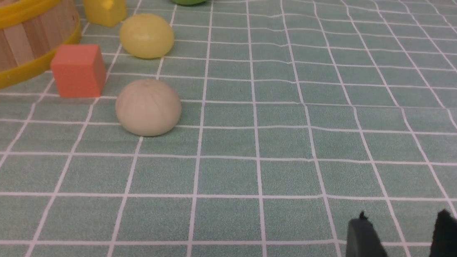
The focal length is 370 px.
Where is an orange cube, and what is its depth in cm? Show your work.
Position in the image: (78, 64)
Edge pixels: (52, 71), (105, 71)
Span in the image = 105 - 52 = 53 px
Physical span ≈ 4.7 cm
Depth = focal length · physical span / span in the image = 370 · 4.7 / 53 = 32.8 cm
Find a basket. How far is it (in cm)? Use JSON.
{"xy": [28, 26], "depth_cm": 34.4}
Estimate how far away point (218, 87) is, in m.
0.379
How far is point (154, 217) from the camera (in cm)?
25.6
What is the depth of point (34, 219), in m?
0.250
